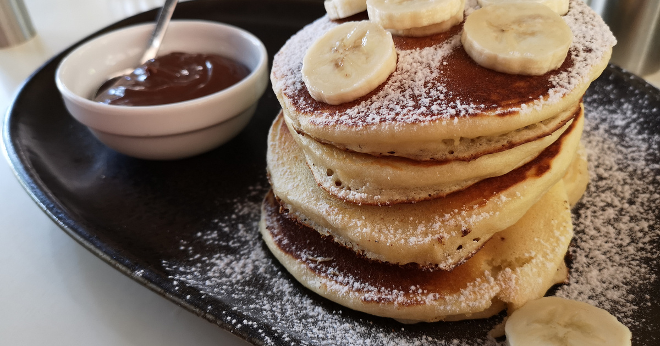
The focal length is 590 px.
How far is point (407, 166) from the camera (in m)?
0.17
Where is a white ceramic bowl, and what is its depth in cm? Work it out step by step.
Location: (170, 117)
Opposite edges: (63, 95), (267, 83)
Size in pixels = sqrt((267 - 63)^2 + (95 - 83)^2) = 204 px
Physical size: about 8.5 cm
Distance from the camera = focal length * physical size / size in pixels = 590 * 8.5 / 204 = 24.6 cm
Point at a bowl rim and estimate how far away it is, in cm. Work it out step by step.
Location: (189, 102)
Opposite edges: (55, 80), (267, 52)
Size in pixels = sqrt((267 - 55)^2 + (80 - 52)^2) = 214 px
Physical size: about 8.8 cm
Distance from the camera = focal length * physical size / size in pixels = 590 * 8.8 / 214 = 24.3 cm
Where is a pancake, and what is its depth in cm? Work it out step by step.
Location: (417, 220)
Opposite edges: (285, 207), (562, 175)
Size in pixels = sqrt((562 - 285)^2 + (207 - 175)^2) = 279 px
Physical size: about 8.5 cm
Distance from the camera = focal length * physical size / size in pixels = 590 * 8.5 / 279 = 18.0 cm
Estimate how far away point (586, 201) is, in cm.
21.5
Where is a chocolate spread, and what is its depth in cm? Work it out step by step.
Location: (174, 79)
Opposite edges: (93, 99), (247, 68)
Size in pixels = sqrt((247 - 93)^2 + (99 - 68)^2) = 157 px
Physical size: about 6.6 cm
Distance from the camera = focal length * physical size / size in pixels = 590 * 6.6 / 157 = 24.8 cm
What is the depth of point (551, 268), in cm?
18.3
